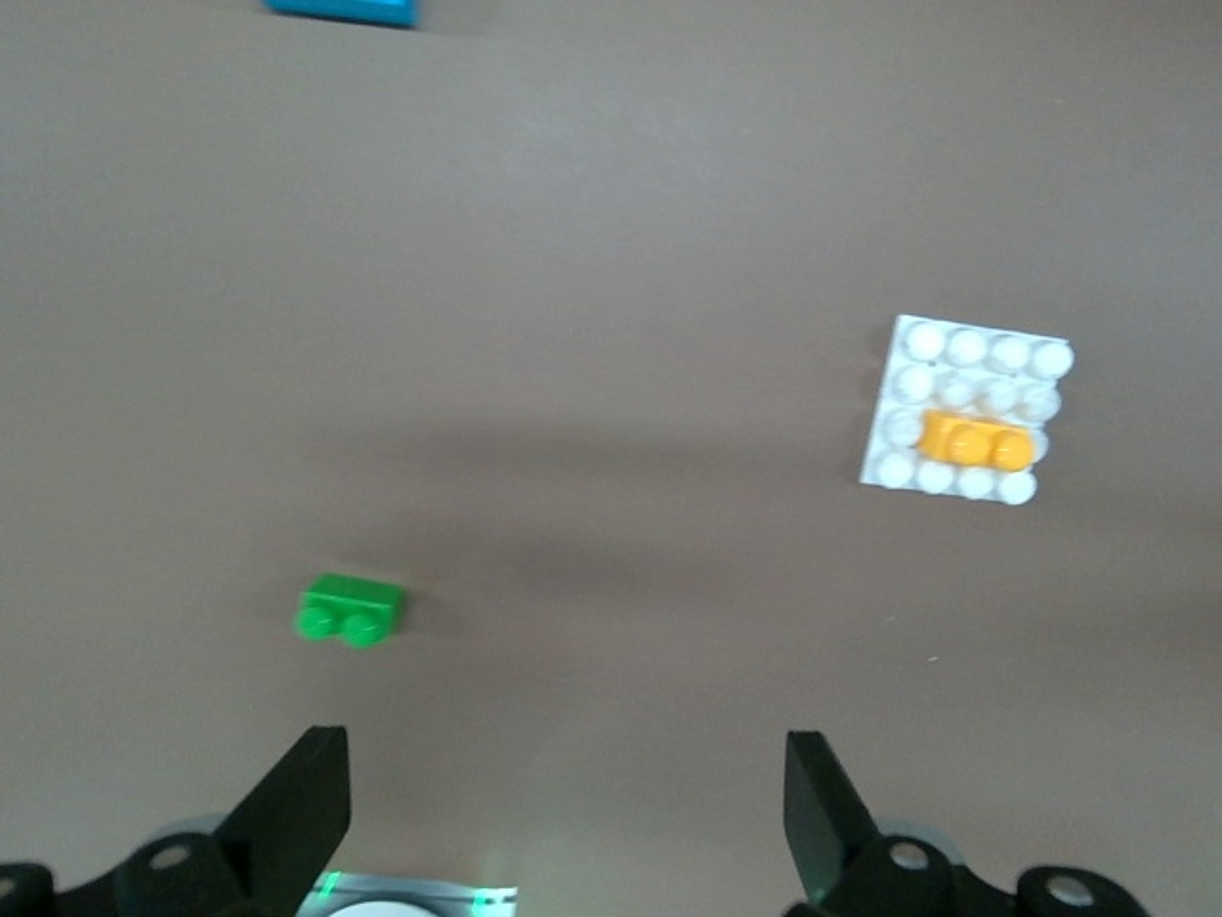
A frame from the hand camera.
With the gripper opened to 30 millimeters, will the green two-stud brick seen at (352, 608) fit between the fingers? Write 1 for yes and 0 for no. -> 0
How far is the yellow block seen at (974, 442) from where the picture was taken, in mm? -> 533 millimeters
